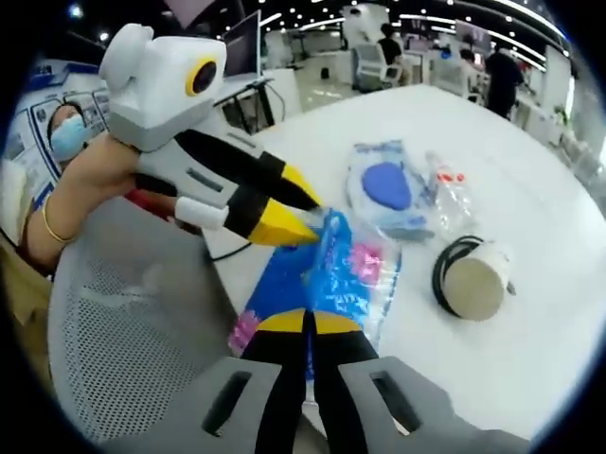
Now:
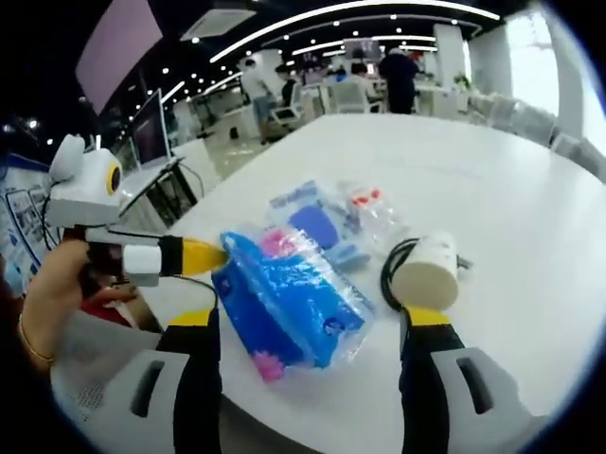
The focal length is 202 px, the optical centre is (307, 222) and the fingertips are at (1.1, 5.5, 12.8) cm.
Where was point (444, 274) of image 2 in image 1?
[497, 284]
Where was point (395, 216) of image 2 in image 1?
[470, 207]
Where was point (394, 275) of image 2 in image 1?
[453, 263]
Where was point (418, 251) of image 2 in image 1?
[484, 250]
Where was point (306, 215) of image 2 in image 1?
[386, 170]
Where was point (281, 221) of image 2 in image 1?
[361, 166]
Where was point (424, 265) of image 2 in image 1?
[485, 266]
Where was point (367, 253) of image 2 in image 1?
[433, 231]
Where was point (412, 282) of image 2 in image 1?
[465, 277]
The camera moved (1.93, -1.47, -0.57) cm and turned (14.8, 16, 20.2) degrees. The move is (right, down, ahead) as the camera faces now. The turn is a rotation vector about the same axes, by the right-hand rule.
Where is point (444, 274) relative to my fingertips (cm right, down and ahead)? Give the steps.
Match in image 1: (497, 284)
Lens distortion: too large to triangulate
Estimated depth ≈ 14.4 cm
Right of the camera ≈ 12.1 cm
Down from the camera ≈ 4.6 cm
Offset = (right, down, depth) - fingertips = (12.1, 4.6, 14.4) - (1.1, 5.5, 12.8) = (11.0, -0.9, 1.6) cm
Between the fingers? no
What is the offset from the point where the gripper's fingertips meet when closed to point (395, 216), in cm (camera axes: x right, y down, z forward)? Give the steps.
Match in image 1: (470, 207)
Lens distortion: too large to triangulate
Estimated depth ≈ 25.6 cm
Right of the camera ≈ 11.9 cm
Down from the camera ≈ -0.9 cm
Offset = (right, down, depth) - fingertips = (11.9, -0.9, 25.6) - (1.1, 5.5, 12.8) = (10.8, -6.4, 12.8) cm
Between the fingers? no
